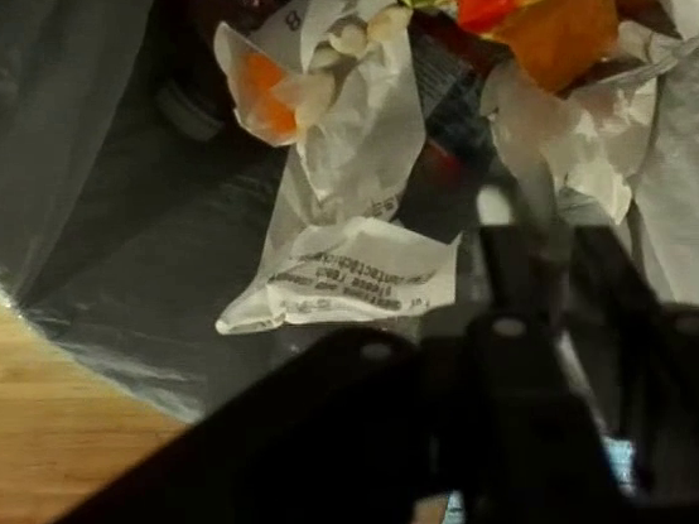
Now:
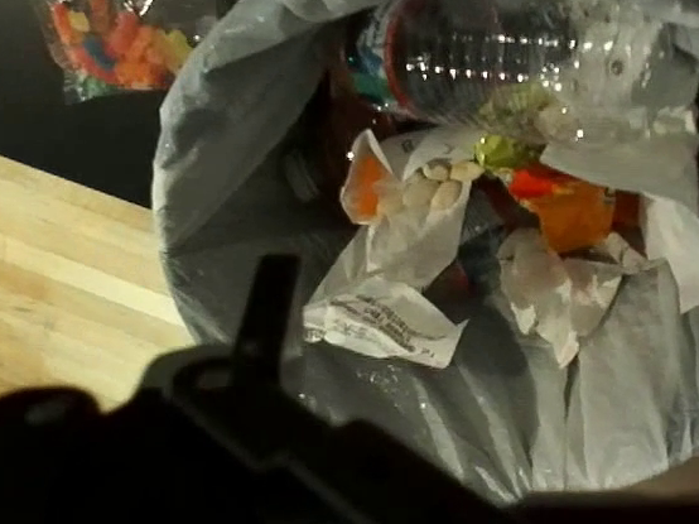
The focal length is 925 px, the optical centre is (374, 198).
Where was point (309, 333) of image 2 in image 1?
[262, 324]
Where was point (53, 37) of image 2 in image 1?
out of view
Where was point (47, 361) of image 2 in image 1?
hidden
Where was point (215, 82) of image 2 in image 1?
out of view
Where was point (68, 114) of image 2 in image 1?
out of view
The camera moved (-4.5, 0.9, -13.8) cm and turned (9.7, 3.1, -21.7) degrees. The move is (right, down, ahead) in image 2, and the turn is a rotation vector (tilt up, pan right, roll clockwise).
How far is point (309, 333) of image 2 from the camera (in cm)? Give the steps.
Same point in image 1: (262, 324)
Lens distortion: small
Corrected for the turn = (262, 324) rotated by (-9.7, -3.1, 21.7) degrees = (137, 424)
Parallax in x = 137 - 309 = -172 px
Pixels from centre = 137 - 374 = -237 px
Depth = (focal length * move right - pixels from centre * move ahead) / parallax = (925 * (-4.5) - (-237) * (-13.8)) / (-172) = (-4162.5 - 3270.6) / (-172) = -7433.1 / (-172) = 43.2 cm
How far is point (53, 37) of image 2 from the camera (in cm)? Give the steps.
Same point in image 1: out of view, so can't triangulate
Depth ≈ 66.7 cm
